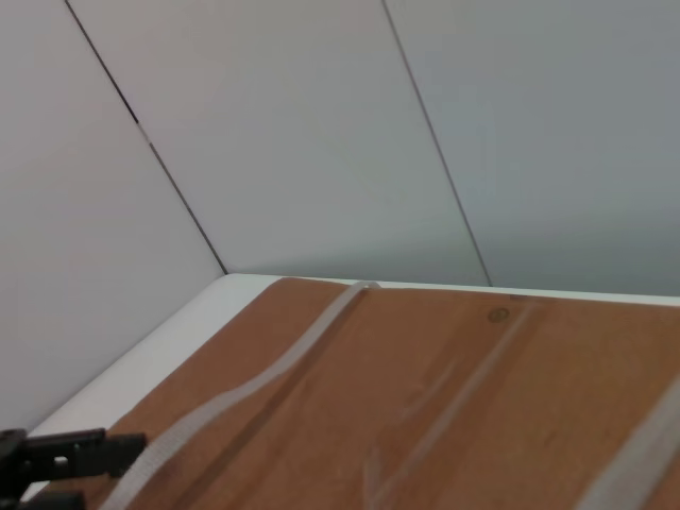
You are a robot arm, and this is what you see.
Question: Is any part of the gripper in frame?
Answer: Yes, at the lower left.

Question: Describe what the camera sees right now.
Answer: A brown sheet-like surface with pale strips across it lies on a white surface, with plain pale panels behind and a bit of black gripper at the lower left.

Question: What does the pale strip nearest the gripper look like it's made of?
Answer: It looks like a woven fabric strap or tape.

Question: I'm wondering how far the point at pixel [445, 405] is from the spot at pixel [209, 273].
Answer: Approx. 77.2 cm

